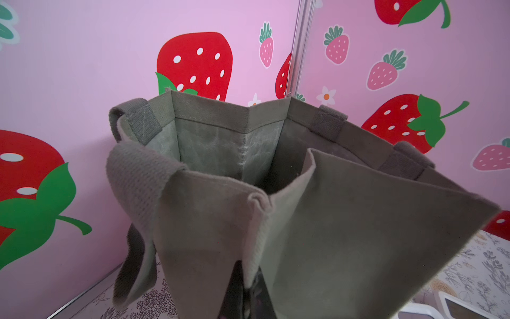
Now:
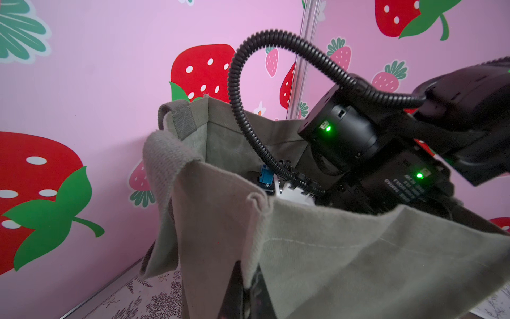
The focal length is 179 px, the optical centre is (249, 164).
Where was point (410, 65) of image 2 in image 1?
[409, 54]
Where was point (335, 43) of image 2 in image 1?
[332, 32]
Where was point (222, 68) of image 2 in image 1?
[213, 58]
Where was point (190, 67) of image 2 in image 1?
[178, 57]
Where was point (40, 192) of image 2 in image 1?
[18, 190]
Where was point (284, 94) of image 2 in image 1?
[280, 86]
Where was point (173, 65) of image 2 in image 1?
[159, 55]
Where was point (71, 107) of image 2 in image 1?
[46, 100]
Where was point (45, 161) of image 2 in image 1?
[22, 158]
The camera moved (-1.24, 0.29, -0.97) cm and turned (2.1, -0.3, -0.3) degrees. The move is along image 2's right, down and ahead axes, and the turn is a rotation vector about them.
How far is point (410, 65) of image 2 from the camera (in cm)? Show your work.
In image 1: (409, 54)
Lens distortion: small, but non-square pixels can throw off triangulation
Depth by eye ≈ 47.1 cm
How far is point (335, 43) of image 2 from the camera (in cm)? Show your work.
In image 1: (332, 32)
Lens distortion: small, but non-square pixels can throw off triangulation
Depth by eye ≈ 54.7 cm
